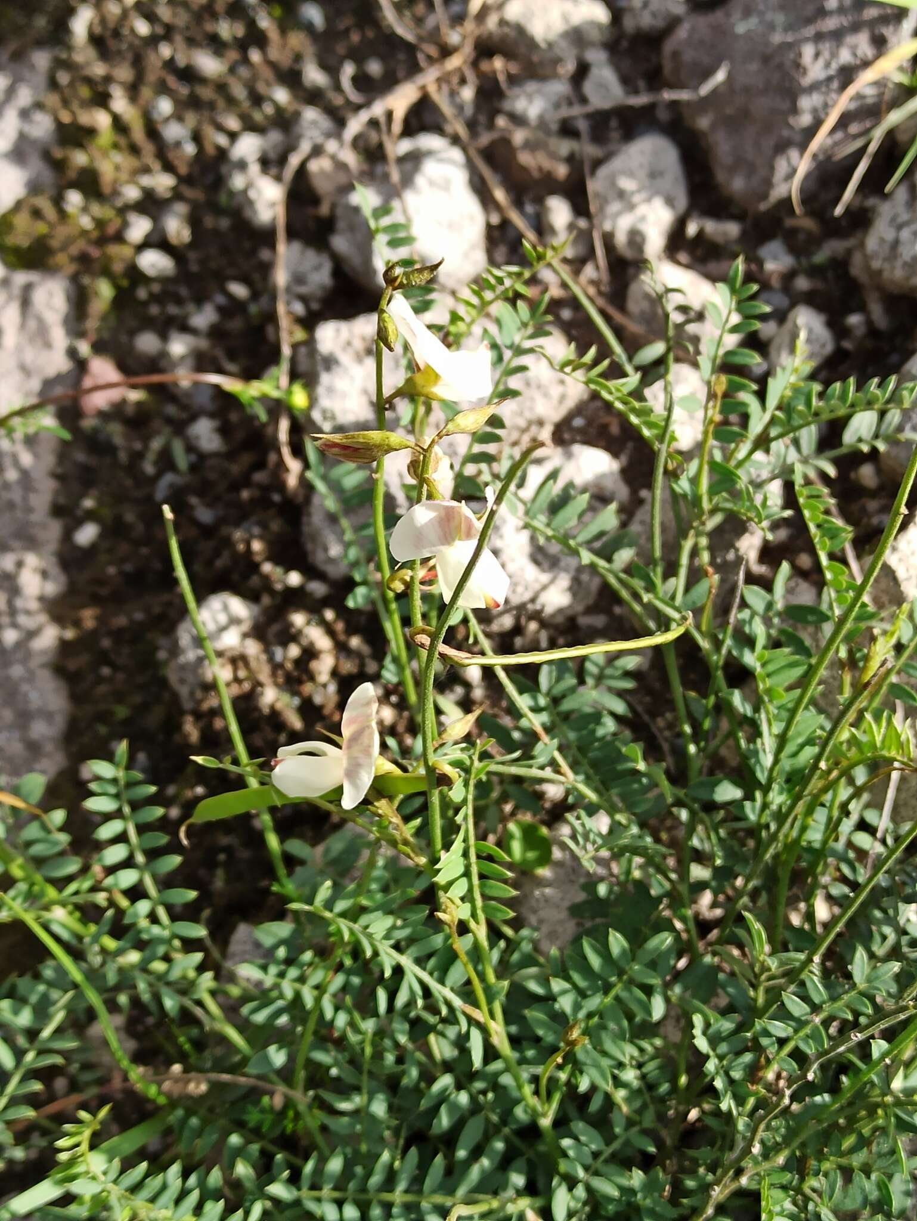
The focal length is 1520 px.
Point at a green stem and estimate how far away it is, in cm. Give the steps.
Location: (435, 651)
Opposite edges: (435, 863), (530, 446)
Apparent span = √((530 - 435)² + (863 - 446)²) = 428 px
Physical span ≈ 5.1 cm
Depth = focal length · physical span / apparent span = 1520 · 5.1 / 428 = 18.1 cm
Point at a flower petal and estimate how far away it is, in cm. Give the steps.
Location: (359, 744)
Opposite edges: (352, 808), (364, 682)
Apparent span = √((364 - 352)² + (808 - 682)²) = 127 px
Physical span ≈ 1.5 cm
Depth = focal length · physical span / apparent span = 1520 · 1.5 / 127 = 18.0 cm
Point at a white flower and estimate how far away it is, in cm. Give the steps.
Location: (335, 759)
Opposite edges: (288, 796), (377, 707)
Apparent span = √((377 - 288)² + (796 - 707)²) = 126 px
Physical span ≈ 1.5 cm
Depth = focal length · physical span / apparent span = 1520 · 1.5 / 126 = 18.1 cm
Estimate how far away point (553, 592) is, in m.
0.275
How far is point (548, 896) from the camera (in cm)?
25.8
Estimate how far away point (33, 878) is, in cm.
23.3
